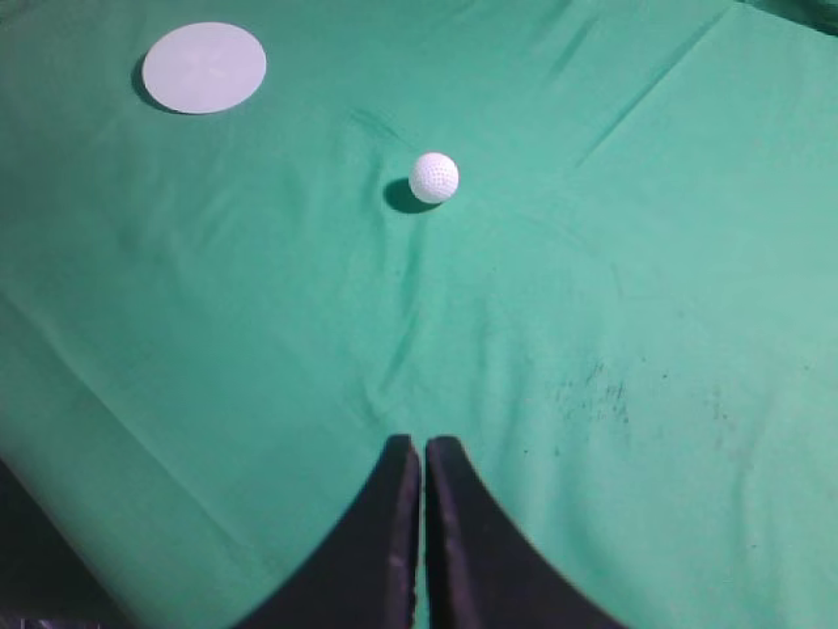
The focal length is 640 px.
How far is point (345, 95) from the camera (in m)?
0.616
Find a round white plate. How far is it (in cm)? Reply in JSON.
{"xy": [207, 66], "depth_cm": 64.0}
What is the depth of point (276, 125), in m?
0.598
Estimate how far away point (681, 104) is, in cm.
57.7
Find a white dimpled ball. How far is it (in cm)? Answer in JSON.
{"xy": [435, 176], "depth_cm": 50.0}
